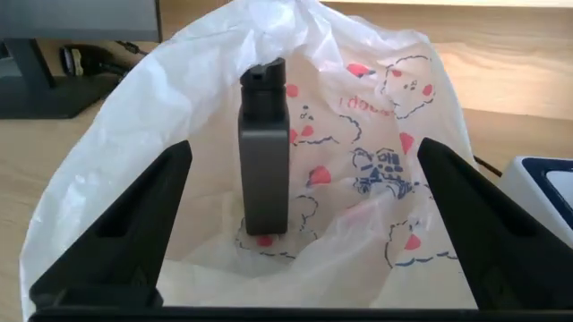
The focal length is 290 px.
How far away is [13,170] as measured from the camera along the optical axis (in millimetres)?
318

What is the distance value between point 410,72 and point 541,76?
1.048 ft

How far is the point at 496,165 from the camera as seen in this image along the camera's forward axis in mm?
343

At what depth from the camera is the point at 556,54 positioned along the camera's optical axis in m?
0.421

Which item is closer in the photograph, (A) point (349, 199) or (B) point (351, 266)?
(B) point (351, 266)

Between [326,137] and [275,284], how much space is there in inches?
8.00

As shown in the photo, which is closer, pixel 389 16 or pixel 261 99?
pixel 261 99

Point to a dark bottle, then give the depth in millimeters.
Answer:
(265, 153), 200 millimeters

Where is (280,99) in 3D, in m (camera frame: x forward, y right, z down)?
(0.195, -0.004, -0.040)

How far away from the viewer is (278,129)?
192mm

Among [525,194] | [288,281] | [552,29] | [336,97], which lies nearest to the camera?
[288,281]

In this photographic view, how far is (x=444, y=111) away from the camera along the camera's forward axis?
24.5cm

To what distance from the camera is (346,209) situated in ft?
0.768

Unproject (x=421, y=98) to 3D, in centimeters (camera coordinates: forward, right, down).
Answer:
(26.6, 12.3, -5.6)

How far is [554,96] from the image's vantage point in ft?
1.472

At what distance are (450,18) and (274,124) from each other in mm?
395

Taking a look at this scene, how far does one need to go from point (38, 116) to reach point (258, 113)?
1.416ft

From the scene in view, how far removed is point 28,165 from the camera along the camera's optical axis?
32.7 cm
